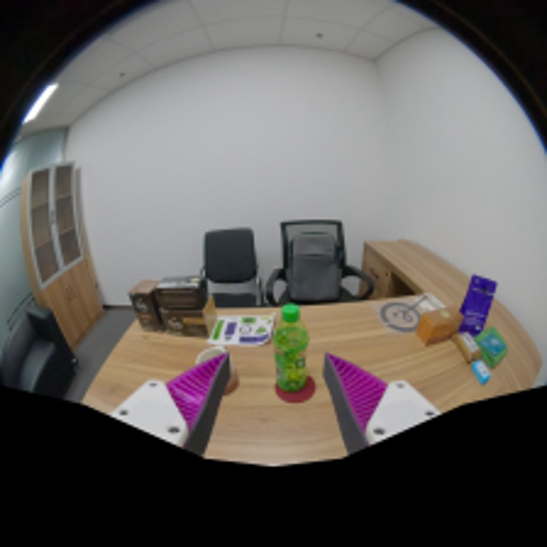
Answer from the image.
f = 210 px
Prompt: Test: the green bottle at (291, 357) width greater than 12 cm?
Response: no

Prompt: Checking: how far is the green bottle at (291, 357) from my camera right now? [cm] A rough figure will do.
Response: Roughly 36 cm.

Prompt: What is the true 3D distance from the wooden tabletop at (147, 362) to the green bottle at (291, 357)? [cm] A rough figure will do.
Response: Straight line: 41 cm.

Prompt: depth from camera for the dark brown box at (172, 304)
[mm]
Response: The dark brown box at (172, 304) sits about 541 mm away.

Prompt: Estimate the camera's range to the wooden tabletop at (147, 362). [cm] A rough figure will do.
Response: 47 cm, roughly.

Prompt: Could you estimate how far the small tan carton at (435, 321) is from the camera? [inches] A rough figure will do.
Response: The small tan carton at (435, 321) sits about 17 in away.

